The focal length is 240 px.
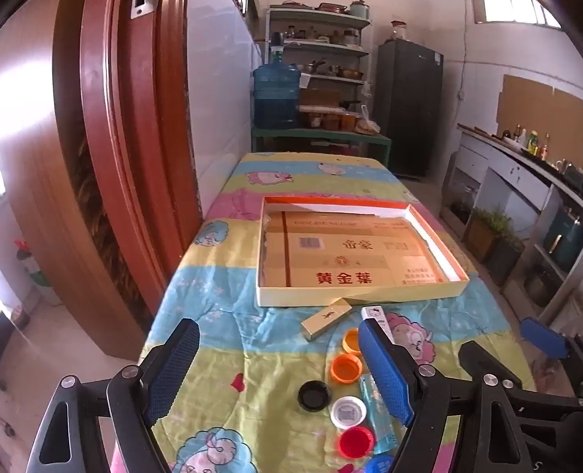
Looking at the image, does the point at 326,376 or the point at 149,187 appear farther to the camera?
the point at 149,187

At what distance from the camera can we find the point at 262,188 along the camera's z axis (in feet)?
1.815

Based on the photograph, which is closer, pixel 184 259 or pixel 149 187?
pixel 149 187

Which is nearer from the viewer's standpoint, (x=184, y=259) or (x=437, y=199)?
(x=184, y=259)

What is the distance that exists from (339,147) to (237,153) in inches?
55.76

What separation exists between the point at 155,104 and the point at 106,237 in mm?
278

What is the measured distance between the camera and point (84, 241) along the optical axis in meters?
0.349

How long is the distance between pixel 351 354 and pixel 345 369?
16 mm

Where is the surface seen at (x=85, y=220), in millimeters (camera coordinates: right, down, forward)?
(-378, -40, 326)

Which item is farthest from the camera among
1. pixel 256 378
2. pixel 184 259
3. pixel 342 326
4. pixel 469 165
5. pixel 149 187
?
pixel 469 165

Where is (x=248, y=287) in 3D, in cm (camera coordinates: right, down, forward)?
(-5.4, 6.4, 29.6)

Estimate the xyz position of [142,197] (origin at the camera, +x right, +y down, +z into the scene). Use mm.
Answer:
(-218, -63, 306)

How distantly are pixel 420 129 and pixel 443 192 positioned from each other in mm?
769

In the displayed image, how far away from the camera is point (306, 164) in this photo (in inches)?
28.72

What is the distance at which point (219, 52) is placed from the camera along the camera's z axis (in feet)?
1.446

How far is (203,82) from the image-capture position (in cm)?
37.2

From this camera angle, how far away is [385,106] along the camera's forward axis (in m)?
1.994

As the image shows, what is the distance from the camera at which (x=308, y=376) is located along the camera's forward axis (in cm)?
20.4

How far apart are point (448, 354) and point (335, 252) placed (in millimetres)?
216

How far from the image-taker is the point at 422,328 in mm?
246

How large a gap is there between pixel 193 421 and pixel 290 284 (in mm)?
198

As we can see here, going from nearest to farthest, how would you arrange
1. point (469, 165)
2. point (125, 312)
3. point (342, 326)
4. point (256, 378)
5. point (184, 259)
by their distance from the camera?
1. point (256, 378)
2. point (342, 326)
3. point (184, 259)
4. point (125, 312)
5. point (469, 165)

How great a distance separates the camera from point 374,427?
5.88 inches
